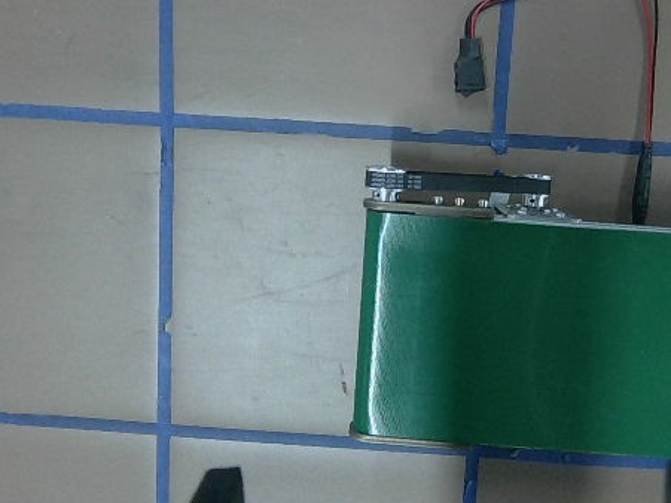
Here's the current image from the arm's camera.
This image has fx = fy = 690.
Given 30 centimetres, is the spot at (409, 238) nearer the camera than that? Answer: no
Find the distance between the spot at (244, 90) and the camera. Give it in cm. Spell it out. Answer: fifty centimetres
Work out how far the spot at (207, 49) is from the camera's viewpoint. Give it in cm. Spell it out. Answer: fifty centimetres
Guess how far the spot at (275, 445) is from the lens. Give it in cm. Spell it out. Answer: fifty-five centimetres
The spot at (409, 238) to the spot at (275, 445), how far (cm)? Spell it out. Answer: twenty-two centimetres
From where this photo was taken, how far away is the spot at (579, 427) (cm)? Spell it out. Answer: forty-four centimetres
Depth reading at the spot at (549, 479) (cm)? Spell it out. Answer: fifty-three centimetres
